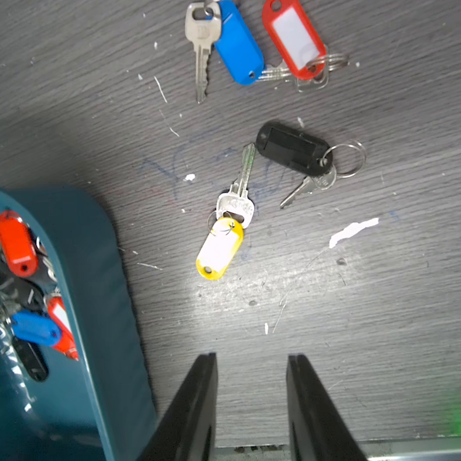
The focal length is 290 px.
the black-tagged key at pixel 285,144 major axis length (inches) = 1.9
the yellow tag at pixel 224,239_width (inches) = 0.9
distant one of the yellow tag at pixel 224,239, the red-tagged key at pixel 297,40 = yellow tag
estimated width of the black-tagged key at pixel 285,144 (inches) = 0.9
